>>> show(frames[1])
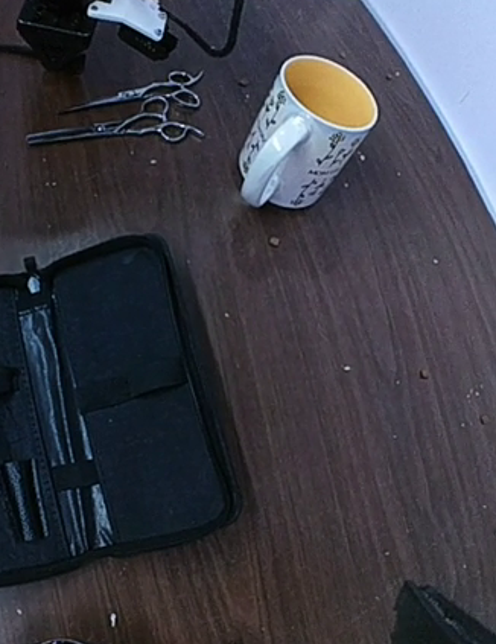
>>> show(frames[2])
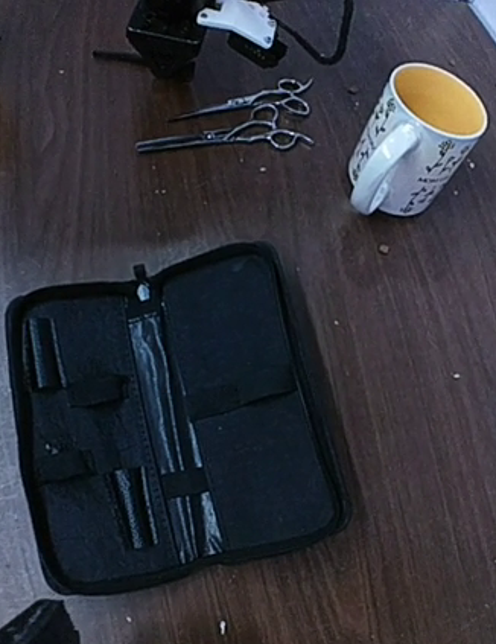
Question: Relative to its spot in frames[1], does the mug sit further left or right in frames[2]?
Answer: right

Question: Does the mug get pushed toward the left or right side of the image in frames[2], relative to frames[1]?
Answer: right

